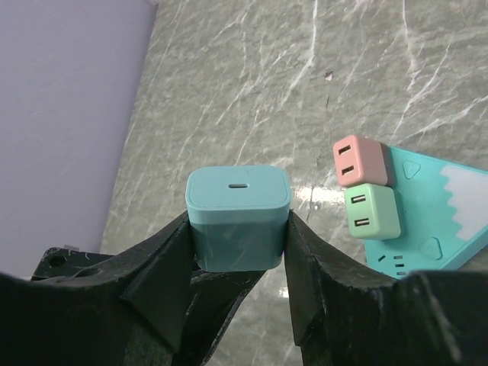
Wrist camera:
**Suppose the pink plug block at (360, 159) gets towed away from the teal power strip. Which side of the pink plug block at (360, 159) is at the back, right or left?**
Right

**Rotate the picture so its left edge becomes the top. Is the pink plug block at (360, 159) now below or above the teal power strip?**
Above

**Which half of the picture (left or right) would you mask so that the green plug block at (371, 211) disappears?**
Right

